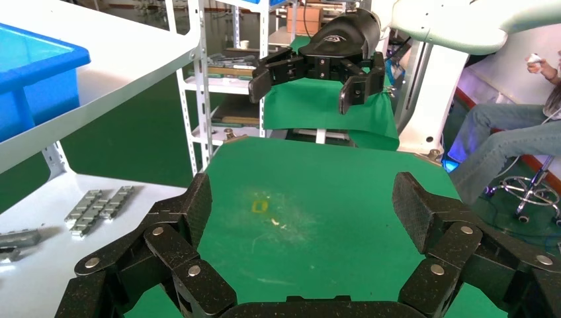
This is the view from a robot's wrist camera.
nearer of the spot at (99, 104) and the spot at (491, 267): The spot at (491, 267).
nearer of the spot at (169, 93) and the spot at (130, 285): The spot at (130, 285).
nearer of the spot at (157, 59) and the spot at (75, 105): The spot at (75, 105).
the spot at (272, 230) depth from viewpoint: 53 cm.
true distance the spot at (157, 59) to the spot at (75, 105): 22 cm.
